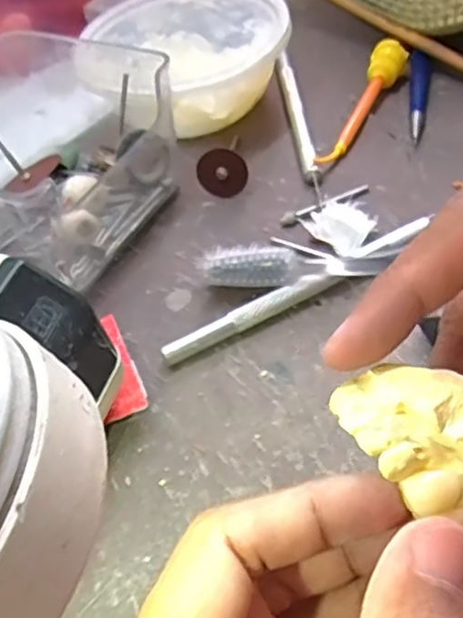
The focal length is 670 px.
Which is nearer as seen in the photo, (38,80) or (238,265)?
(238,265)

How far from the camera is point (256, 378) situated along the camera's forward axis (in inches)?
9.42

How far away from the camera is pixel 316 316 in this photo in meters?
0.255

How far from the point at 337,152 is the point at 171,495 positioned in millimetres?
178

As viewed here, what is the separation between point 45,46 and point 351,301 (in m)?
0.181

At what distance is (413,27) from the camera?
13.68 inches

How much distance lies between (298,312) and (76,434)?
17.2 cm

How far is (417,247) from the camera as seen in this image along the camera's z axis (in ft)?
0.484

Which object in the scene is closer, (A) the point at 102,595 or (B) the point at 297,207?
(A) the point at 102,595

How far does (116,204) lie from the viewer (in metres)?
0.299

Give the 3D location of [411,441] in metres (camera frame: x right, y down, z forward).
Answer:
(0.037, 0.028, 0.140)

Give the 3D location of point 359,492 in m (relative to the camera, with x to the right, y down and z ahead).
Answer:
(0.027, 0.039, 0.141)

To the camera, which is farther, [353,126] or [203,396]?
[353,126]

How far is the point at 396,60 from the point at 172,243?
0.489 ft

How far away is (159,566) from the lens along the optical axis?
0.199m

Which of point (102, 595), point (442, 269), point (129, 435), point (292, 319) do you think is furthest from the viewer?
point (292, 319)

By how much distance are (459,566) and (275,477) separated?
9.2 centimetres

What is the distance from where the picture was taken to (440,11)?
0.334 metres

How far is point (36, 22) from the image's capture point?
1.328 ft

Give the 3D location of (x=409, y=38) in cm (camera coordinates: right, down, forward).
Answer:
(9.1, -13.8, 34.9)

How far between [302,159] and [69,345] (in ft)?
0.523

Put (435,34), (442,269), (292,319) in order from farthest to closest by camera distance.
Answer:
(435,34), (292,319), (442,269)

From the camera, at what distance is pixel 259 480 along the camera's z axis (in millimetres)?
213
